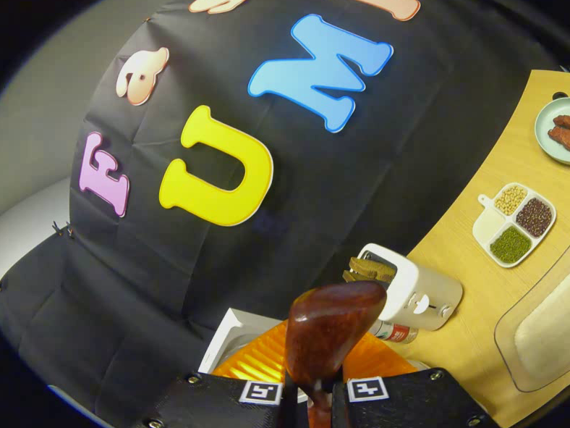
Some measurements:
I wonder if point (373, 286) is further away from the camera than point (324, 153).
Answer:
No.
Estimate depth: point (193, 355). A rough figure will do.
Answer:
About 71 centimeters.
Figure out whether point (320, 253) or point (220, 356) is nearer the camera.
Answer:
Point (220, 356).
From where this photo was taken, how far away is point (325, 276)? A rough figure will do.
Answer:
About 69 centimeters.
